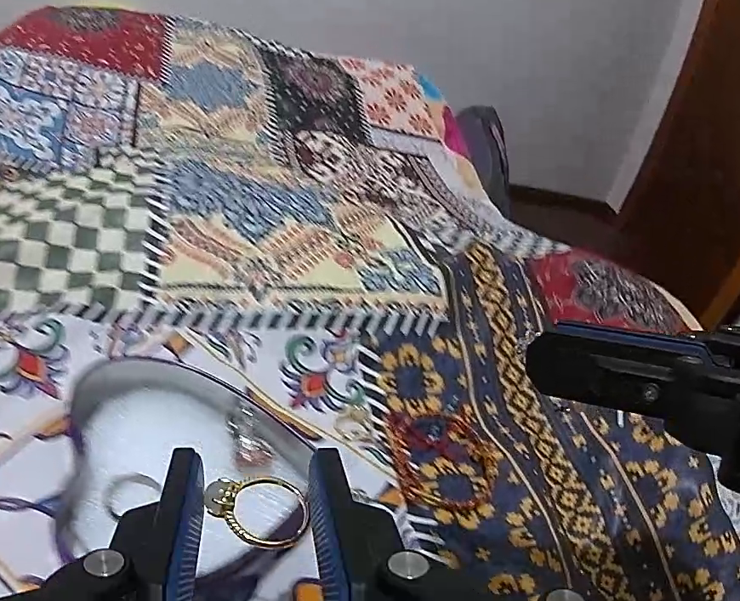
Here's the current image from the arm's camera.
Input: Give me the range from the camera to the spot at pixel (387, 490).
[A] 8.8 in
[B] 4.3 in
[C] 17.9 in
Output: [A] 8.8 in
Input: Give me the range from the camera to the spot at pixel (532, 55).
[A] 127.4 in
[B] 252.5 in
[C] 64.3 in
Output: [C] 64.3 in
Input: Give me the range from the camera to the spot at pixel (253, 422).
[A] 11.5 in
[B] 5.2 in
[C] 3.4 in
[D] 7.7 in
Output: [D] 7.7 in
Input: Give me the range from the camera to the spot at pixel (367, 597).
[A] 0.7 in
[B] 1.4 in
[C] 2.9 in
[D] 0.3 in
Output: [C] 2.9 in
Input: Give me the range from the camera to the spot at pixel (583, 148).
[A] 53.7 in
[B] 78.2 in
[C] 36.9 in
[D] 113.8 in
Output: [B] 78.2 in
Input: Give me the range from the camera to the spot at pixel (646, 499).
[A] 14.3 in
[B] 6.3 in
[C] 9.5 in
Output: [C] 9.5 in
